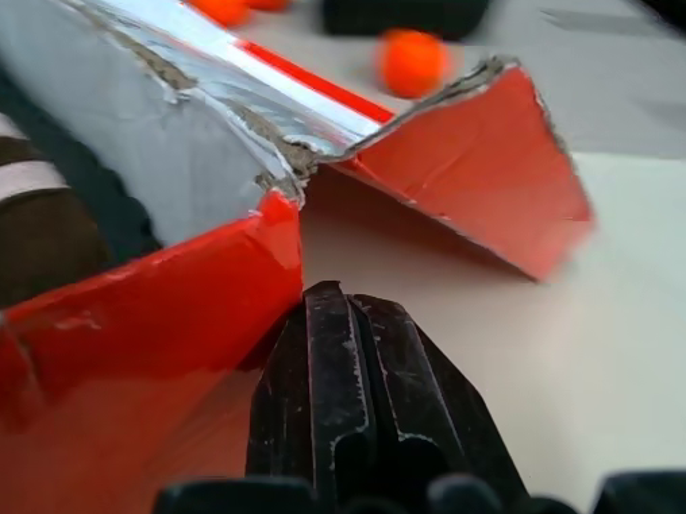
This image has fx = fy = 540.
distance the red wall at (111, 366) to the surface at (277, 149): 0.044 m.
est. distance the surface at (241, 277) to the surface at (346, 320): 0.017 m.
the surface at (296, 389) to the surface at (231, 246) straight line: 0.020 m.
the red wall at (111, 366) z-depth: 0.068 m.
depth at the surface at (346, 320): 0.079 m.
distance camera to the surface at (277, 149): 0.089 m.
